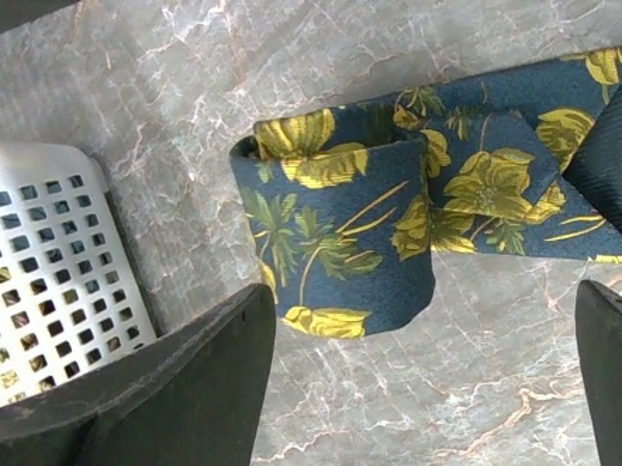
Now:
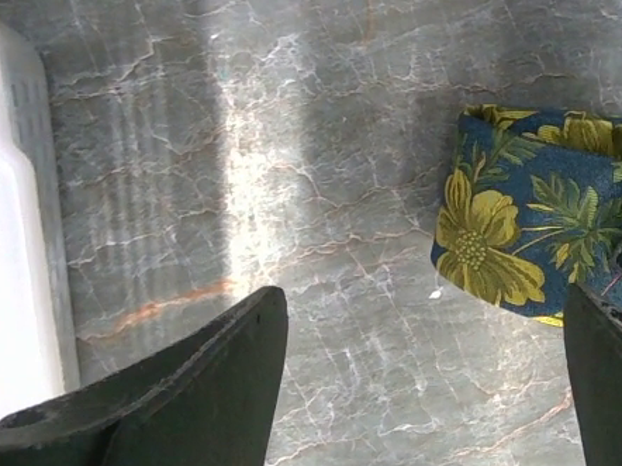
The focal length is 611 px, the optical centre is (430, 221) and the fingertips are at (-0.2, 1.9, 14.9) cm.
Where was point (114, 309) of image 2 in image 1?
[180, 321]
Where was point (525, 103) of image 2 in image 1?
[370, 95]
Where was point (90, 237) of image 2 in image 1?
[155, 272]
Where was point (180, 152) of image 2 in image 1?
[175, 203]
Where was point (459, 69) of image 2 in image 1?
[309, 83]
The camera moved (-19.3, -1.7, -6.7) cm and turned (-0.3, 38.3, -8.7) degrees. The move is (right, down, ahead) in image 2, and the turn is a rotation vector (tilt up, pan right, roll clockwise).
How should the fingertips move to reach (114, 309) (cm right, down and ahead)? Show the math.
Same point in image 1: (180, 321)
Lens distortion: small
With the camera's turn undone = (180, 321) rotated by (0.3, -38.3, 8.7) degrees = (-683, 281)
Parallax in x = -683 - 114 = -797 px
Pixels from centre = -683 - 430 = -1113 px
Depth = (focal length * move right - pixels from centre * move ahead) / parallax = (611 * (-19.3) - (-1113) * (-6.7)) / (-797) = (-11792.3 - 7457.1) / (-797) = -19249.4 / (-797) = 24.2 cm
Right of the camera = (x - centre x) * depth / focal length = (114 - 430) * 24.2 / 611 = -12.5 cm
Down from the camera = (y - centre y) * depth / focal length = (309 - 221) * 24.2 / 611 = 3.5 cm
From the fingertips = (right, down, depth) - fingertips = (-12.5, 3.5, 24.2) - (-0.2, 1.9, 14.9) = (-12.3, 1.6, 9.3) cm
Between the fingers? no
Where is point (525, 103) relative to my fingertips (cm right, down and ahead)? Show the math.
Same point in image 1: (370, 95)
Lens distortion: small
With the camera's turn undone = (370, 95) rotated by (0.3, -38.3, 8.7) degrees = (-123, -5)
Parallax in x = -123 - 525 = -648 px
Pixels from centre = -123 - 430 = -553 px
Depth = (focal length * move right - pixels from centre * move ahead) / parallax = (611 * (-19.3) - (-553) * (-6.7)) / (-648) = (-11792.3 - 3705.1) / (-648) = -15497.4 / (-648) = 23.9 cm
Right of the camera = (x - centre x) * depth / focal length = (525 - 430) * 23.9 / 611 = 3.7 cm
Down from the camera = (y - centre y) * depth / focal length = (103 - 221) * 23.9 / 611 = -4.6 cm
From the fingertips = (right, down, depth) - fingertips = (3.7, -4.6, 23.9) - (-0.2, 1.9, 14.9) = (3.9, -6.5, 9.0) cm
Between the fingers? no
